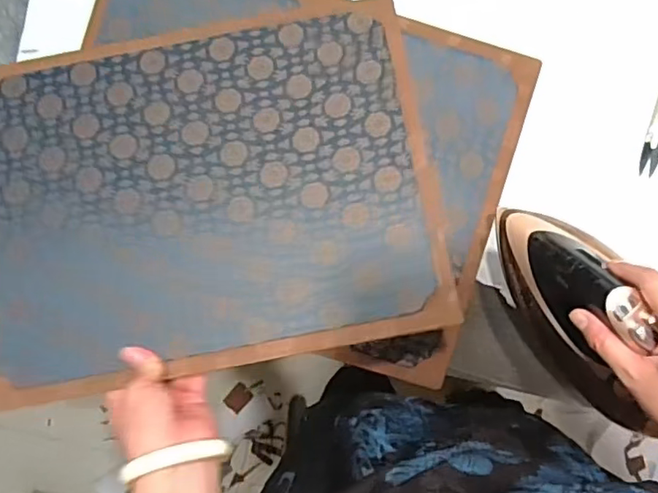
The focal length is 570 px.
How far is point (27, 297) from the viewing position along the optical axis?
1.711 ft

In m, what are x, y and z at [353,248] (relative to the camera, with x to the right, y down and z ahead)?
(0.023, 0.002, 0.511)

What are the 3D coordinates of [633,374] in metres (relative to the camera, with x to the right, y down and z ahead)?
(0.210, 0.088, 0.379)

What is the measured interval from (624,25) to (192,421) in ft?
1.886

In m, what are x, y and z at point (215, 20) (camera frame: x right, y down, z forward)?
(-0.112, -0.225, 0.572)

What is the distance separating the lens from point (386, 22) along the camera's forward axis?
0.548m

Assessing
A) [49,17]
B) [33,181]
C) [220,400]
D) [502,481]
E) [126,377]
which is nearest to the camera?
[502,481]

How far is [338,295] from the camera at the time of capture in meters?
0.507

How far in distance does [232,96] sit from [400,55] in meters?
0.166

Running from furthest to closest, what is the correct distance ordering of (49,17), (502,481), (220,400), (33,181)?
(220,400) > (49,17) > (33,181) > (502,481)

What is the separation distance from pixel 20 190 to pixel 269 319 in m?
0.263

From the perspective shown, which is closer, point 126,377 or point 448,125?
point 126,377

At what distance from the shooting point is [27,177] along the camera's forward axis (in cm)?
54.7

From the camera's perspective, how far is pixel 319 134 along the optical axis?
0.530 metres

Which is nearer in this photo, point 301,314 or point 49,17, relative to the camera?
point 301,314

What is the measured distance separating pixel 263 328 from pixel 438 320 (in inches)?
6.05

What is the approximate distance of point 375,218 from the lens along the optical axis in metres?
0.512

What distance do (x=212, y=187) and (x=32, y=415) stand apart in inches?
42.88

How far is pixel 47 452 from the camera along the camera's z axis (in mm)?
1366

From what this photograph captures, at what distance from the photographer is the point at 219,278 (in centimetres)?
51.4

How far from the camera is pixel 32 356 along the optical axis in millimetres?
517

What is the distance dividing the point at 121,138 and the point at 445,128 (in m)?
0.312

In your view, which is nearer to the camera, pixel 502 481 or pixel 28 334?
pixel 502 481
